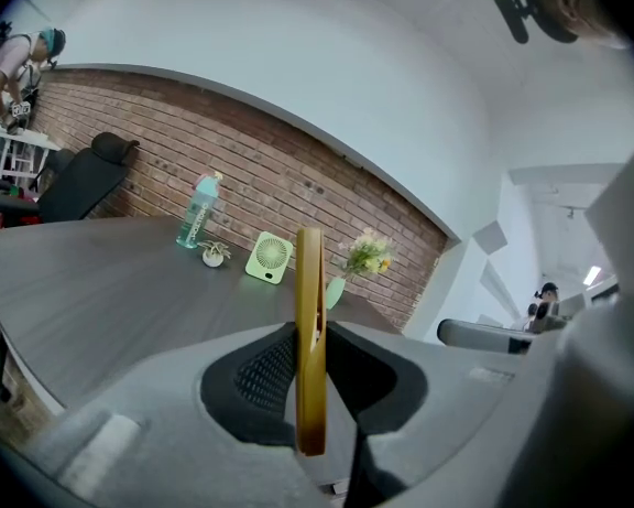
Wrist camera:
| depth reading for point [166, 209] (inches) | 25.7 |
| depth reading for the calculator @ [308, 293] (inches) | 4.3 |
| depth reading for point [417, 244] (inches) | 41.5 |
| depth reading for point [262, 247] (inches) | 22.7 |
